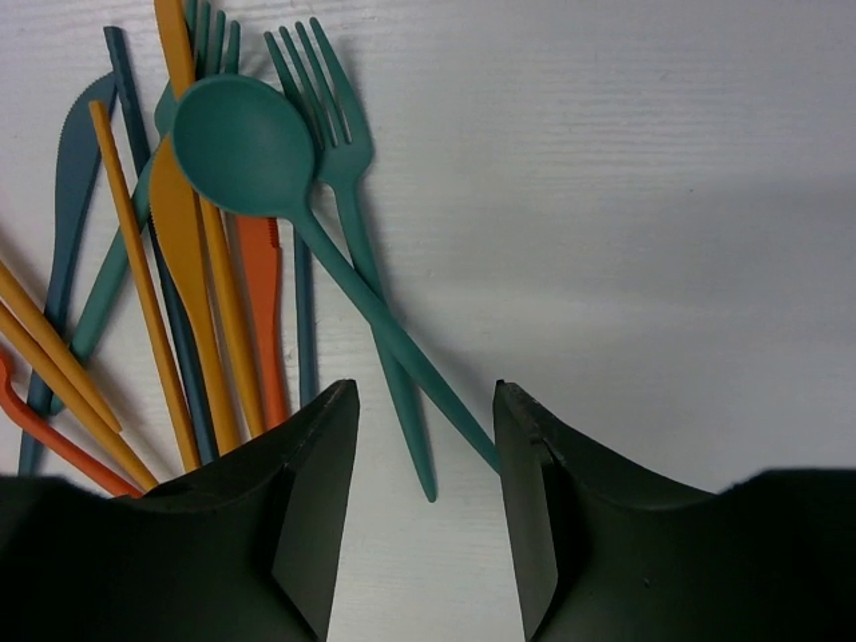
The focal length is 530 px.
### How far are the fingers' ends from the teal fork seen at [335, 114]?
About 9.2 cm from the teal fork seen at [335, 114].

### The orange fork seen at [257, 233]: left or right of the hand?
Should be left.

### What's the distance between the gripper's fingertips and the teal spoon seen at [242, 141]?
About 9.8 cm from the teal spoon seen at [242, 141].

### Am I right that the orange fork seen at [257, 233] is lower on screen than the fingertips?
No.

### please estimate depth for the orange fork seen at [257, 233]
The orange fork seen at [257, 233] sits about 18.3 cm away.

